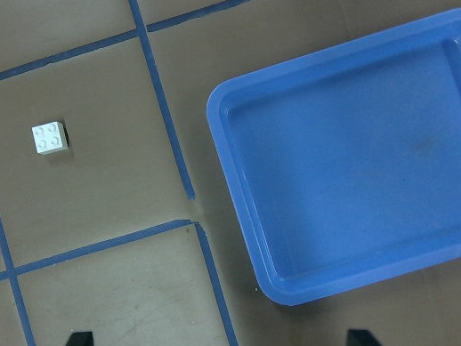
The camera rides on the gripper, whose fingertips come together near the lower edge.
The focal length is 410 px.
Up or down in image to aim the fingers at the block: Up
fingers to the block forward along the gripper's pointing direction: 344 mm
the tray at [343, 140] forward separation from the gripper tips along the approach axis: 343 mm
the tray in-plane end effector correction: 167 mm right, 75 mm up
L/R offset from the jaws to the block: 183 mm left
